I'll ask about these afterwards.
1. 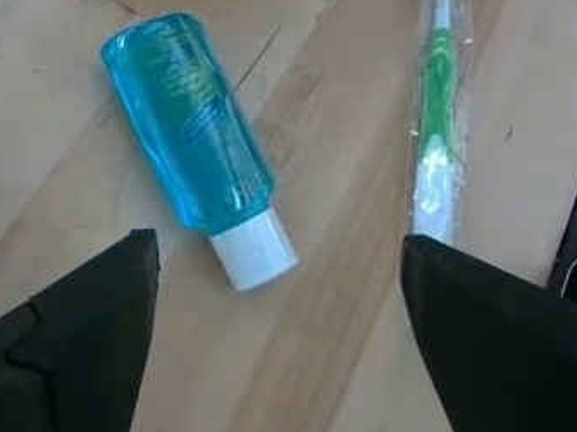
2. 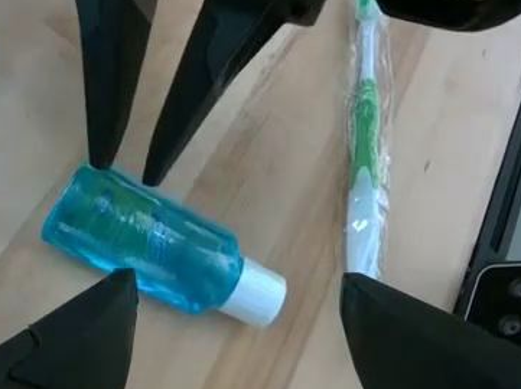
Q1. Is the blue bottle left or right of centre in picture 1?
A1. left

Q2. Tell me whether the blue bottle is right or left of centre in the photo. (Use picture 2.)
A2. left

